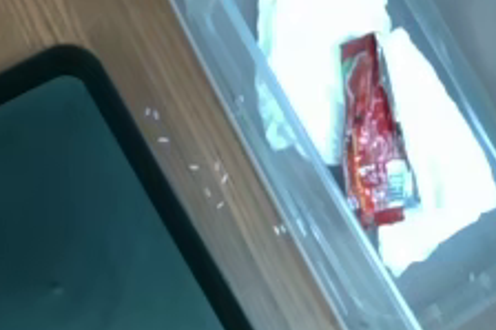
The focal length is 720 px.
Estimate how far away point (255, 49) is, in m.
0.454
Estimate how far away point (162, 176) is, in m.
0.496
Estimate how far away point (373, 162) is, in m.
0.497
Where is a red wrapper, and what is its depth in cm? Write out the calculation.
Pixel: (379, 184)
Edge pixels: (343, 46), (390, 221)
Span in pixels = sqrt((390 - 343)**2 + (221 - 46)**2) = 181 px
Physical span ~ 12.8 cm
Depth = focal length * physical span / span in pixels = 720 * 12.8 / 181 = 50.9 cm
